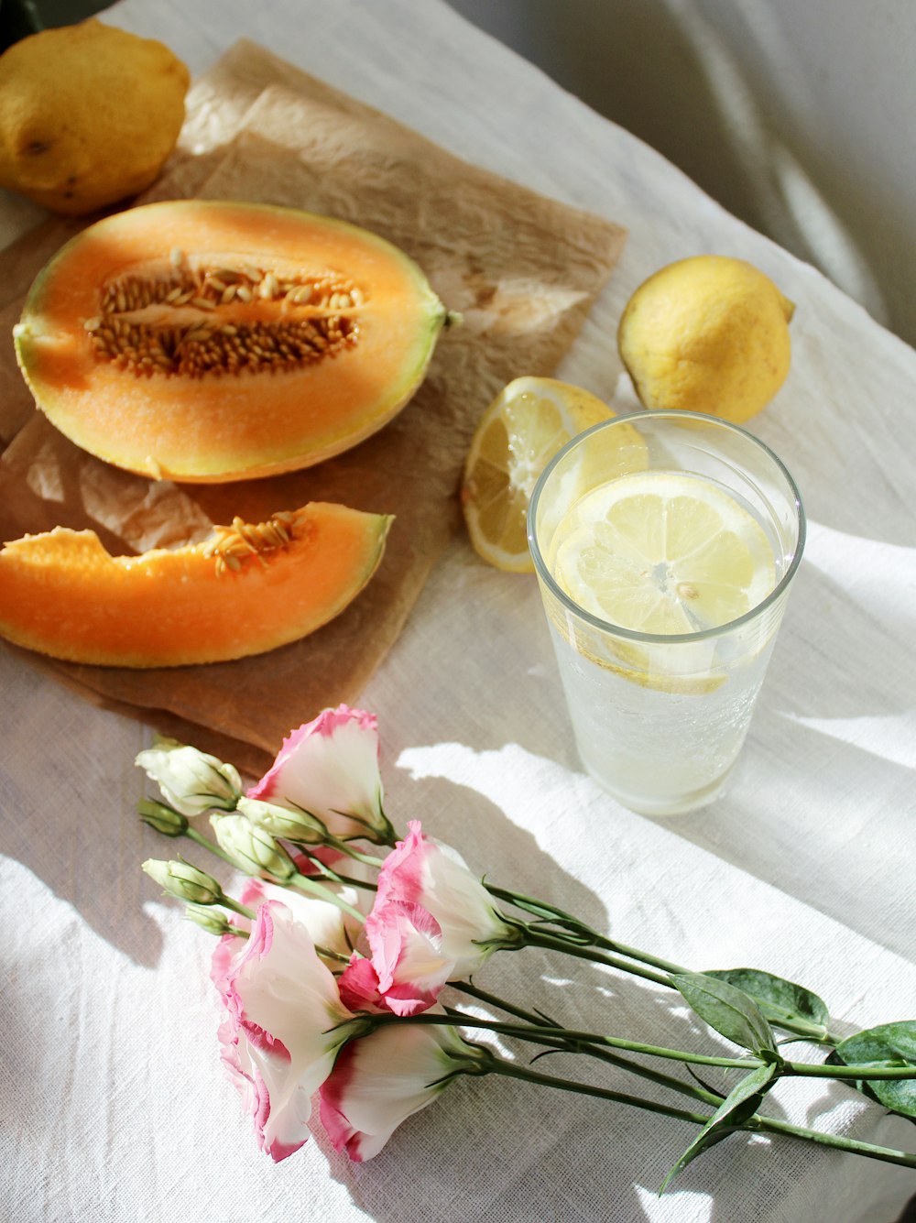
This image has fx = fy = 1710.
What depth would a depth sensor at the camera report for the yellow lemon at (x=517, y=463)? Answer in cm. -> Approximately 62.9 cm.
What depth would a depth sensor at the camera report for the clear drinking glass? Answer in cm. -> Approximately 50.8 cm.
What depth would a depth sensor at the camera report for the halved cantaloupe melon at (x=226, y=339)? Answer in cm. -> Approximately 66.6 cm.
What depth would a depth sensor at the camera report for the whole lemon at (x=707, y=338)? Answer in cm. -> Approximately 62.4 cm.
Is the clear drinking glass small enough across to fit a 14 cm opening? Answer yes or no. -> Yes.
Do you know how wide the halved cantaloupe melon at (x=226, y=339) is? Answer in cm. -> Approximately 10.6 cm.
